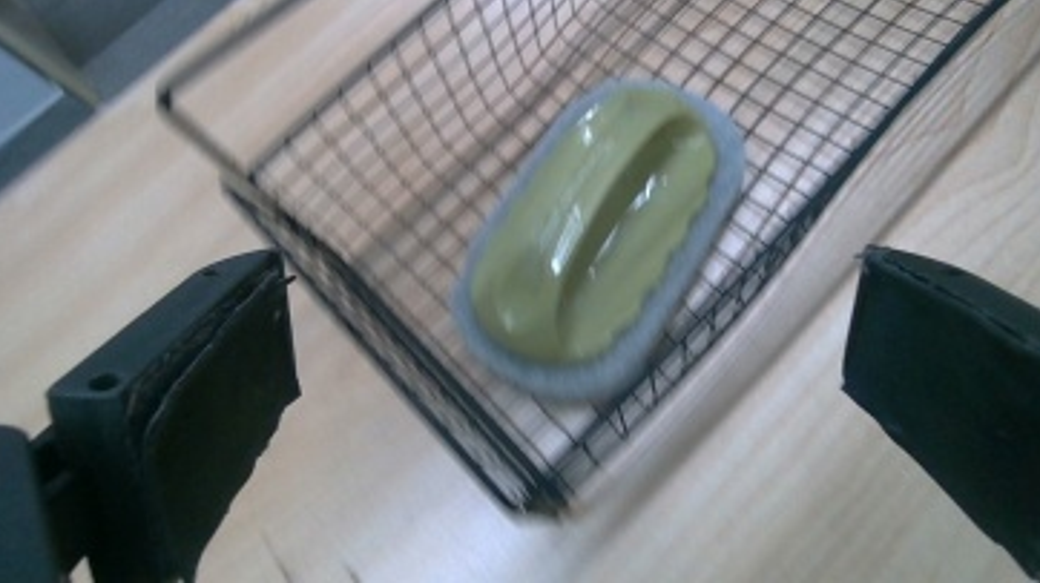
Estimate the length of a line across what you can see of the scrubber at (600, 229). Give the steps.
Actual size ≈ 12.3 cm
Opposite edges: (515, 384), (677, 90)
Size in the image = √((677 - 515)² + (384 - 90)²) = 336 px
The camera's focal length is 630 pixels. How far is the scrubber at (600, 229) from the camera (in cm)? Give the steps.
Distance from the camera = focal length × actual size / size in the image = 630 × 12.3 / 336 = 23.1 cm
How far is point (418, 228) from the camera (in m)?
0.280
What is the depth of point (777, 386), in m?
0.219
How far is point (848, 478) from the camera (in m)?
0.203
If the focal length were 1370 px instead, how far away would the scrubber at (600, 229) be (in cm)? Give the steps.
Distance from the camera = focal length × actual size / size in the image = 1370 × 12.3 / 336 = 50.2 cm
